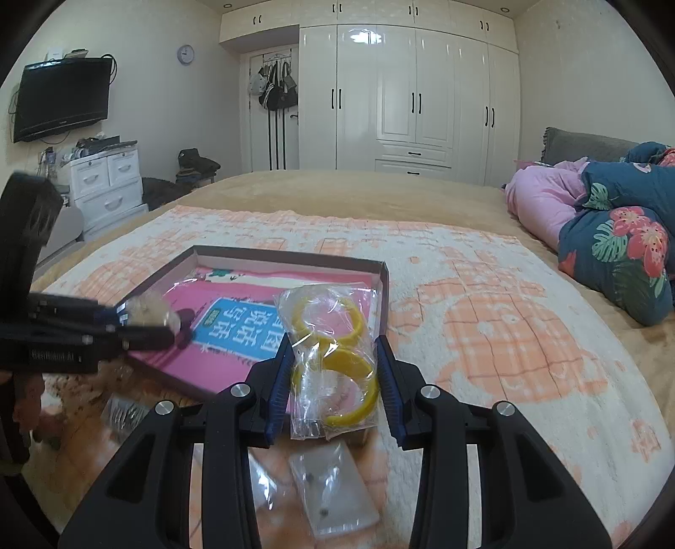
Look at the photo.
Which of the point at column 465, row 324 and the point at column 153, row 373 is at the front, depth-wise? The point at column 153, row 373
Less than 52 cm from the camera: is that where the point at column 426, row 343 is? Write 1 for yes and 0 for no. 1
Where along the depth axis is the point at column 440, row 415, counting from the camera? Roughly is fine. 6 cm
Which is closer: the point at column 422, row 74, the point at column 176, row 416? The point at column 176, row 416
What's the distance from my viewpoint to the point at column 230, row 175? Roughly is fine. 295 cm
